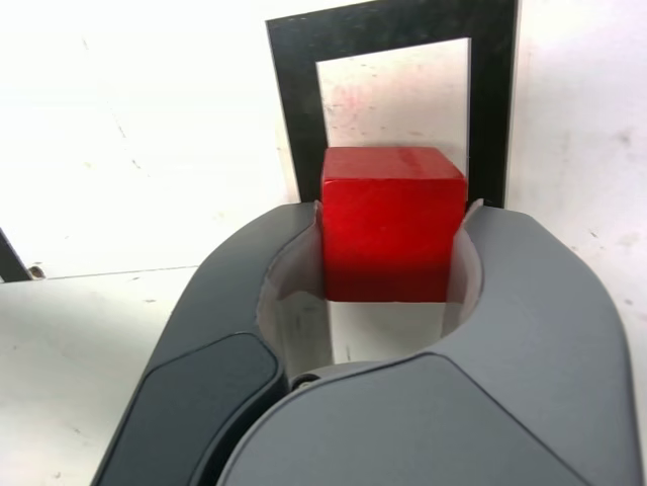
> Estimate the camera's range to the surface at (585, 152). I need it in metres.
approx. 0.173 m
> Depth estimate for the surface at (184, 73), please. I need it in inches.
approx. 6.7 in
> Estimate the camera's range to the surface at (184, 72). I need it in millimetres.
approx. 170 mm
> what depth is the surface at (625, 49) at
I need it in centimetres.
approx. 15.3 cm
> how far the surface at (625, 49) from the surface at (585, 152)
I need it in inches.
approx. 1.6 in
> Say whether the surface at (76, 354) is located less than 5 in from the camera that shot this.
no
